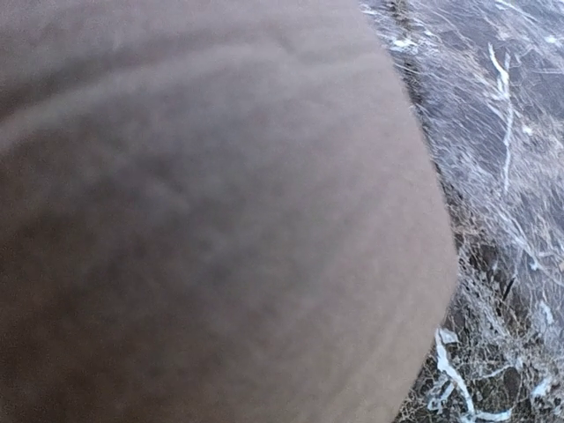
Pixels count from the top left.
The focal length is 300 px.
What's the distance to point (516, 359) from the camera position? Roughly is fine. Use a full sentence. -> Measured from the camera, point (516, 359) is 12 cm away.
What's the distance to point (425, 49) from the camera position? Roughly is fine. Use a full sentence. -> Measured from the camera, point (425, 49) is 25 cm away.
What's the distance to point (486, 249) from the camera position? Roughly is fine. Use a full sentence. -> Measured from the camera, point (486, 249) is 16 cm away.
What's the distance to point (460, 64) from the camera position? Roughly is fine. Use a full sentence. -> Measured from the camera, point (460, 64) is 22 cm away.
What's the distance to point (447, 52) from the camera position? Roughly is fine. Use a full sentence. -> Measured from the camera, point (447, 52) is 24 cm away.
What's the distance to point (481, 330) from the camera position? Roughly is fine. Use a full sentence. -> Measured from the camera, point (481, 330) is 14 cm away.
